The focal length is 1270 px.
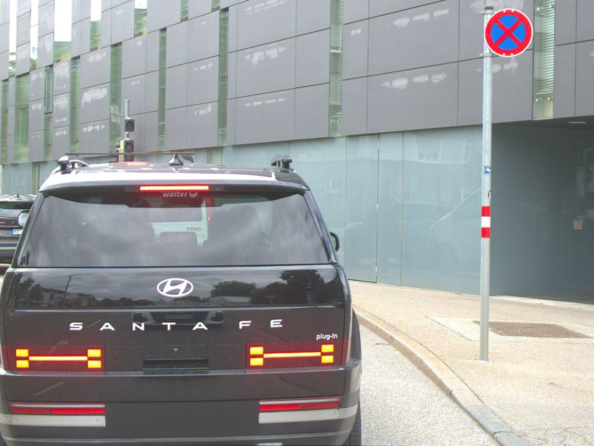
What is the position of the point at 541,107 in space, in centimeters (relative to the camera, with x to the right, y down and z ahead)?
(370, -173, 1933)

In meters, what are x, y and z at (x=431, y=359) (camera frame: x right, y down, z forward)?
(1.19, 1.20, 11.26)

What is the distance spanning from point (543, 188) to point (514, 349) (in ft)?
30.0

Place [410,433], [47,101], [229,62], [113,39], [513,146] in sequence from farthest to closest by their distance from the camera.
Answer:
[47,101]
[113,39]
[229,62]
[513,146]
[410,433]

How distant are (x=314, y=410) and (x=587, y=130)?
16.3 metres

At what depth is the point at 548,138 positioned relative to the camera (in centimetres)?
2106

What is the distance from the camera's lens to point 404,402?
31.6ft

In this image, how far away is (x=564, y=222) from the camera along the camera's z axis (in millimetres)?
21228

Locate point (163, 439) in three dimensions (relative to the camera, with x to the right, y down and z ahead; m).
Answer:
(-0.60, 0.97, 5.74)

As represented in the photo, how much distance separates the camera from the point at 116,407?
5774 millimetres

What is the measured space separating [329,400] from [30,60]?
139ft

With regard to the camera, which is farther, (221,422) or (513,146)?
(513,146)

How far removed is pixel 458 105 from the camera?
2132 cm

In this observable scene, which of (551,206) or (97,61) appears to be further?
(97,61)

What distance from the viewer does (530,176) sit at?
2094 centimetres

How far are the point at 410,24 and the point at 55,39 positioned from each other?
23555 millimetres

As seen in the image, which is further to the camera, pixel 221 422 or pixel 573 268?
pixel 573 268

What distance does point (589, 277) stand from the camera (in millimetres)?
21471

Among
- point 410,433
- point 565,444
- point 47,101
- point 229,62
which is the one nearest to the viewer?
point 565,444

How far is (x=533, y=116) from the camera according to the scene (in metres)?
19.5

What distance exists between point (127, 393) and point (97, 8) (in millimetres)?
34483

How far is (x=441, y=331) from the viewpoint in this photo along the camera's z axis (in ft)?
45.4

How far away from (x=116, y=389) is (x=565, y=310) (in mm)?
13238
